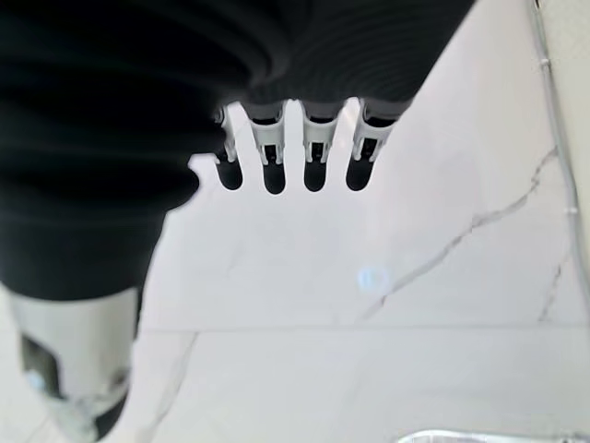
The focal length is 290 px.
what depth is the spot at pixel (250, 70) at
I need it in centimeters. 6.3 cm
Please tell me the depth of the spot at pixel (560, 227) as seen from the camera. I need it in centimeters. 40.2 cm
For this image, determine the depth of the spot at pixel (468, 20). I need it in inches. 17.7 in
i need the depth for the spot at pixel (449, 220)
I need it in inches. 17.8 in
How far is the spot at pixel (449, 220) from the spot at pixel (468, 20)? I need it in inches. 12.3 in
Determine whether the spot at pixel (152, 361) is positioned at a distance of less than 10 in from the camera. No
